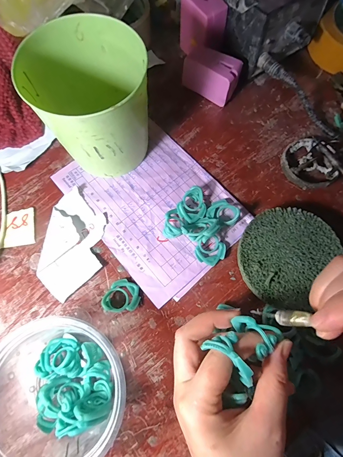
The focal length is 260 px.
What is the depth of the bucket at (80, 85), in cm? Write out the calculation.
Endpoints: (95, 14), (96, 176)
Real span ≈ 17.5 cm
Span in pixels = √((96 − 95)² + (176 − 14)²) = 162 px
Depth = focal length × real span ÷ span in pixels = 260 × 17.5 ÷ 162 = 28.1 cm
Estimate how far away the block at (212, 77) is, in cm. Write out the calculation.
Endpoints: (183, 63), (237, 85)
Real span ≈ 7.5 cm
Span in pixels = √((237 − 183)² + (85 − 63)²) = 58 px
Depth = focal length × real span ÷ span in pixels = 260 × 7.5 ÷ 58 = 33.6 cm
